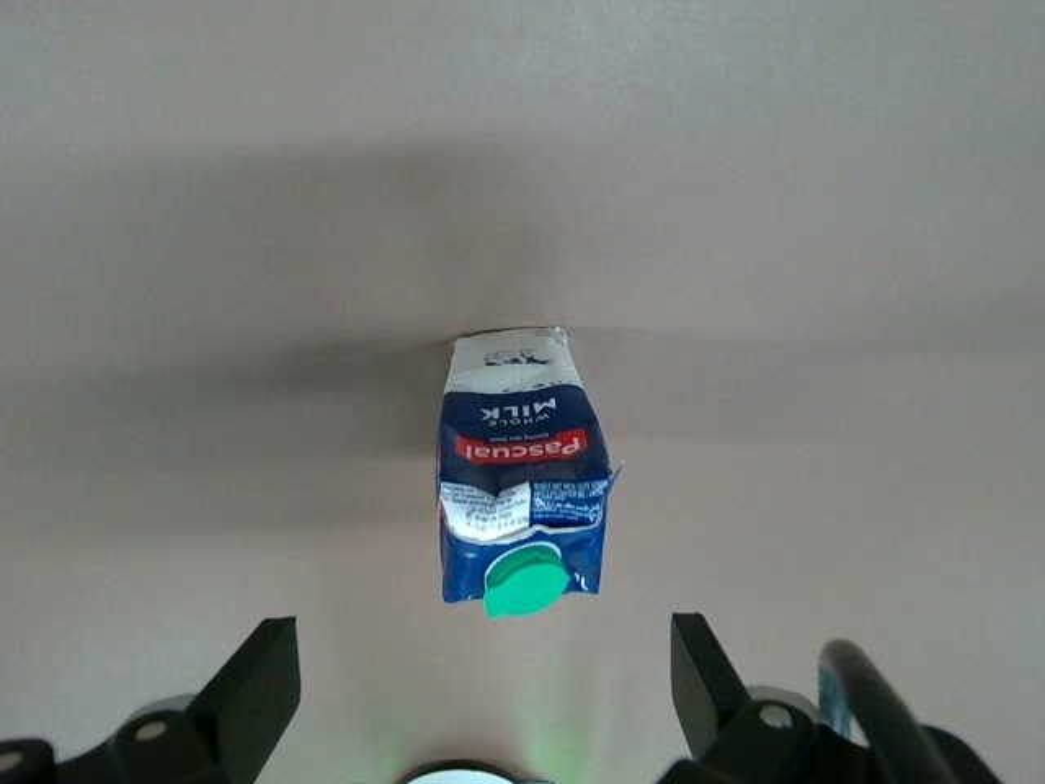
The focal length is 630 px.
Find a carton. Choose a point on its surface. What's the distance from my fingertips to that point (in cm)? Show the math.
Where the fingertips would meet: at (484, 624), depth ≈ 16.4 cm
Carton: at (523, 474), depth ≈ 24.7 cm
Forward = object depth − fingertip depth = 24.7 − 16.4 = 8.3 cm
Right of the fingertips ≈ 1.0 cm
Down from the fingertips ≈ -2.9 cm
Total distance = √(forward² + right² + down²) = √(8.3² + 1.0² + (-2.9)²) = 8.8 cm
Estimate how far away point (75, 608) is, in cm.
50.8
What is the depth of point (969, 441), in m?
0.467
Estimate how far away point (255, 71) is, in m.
0.348
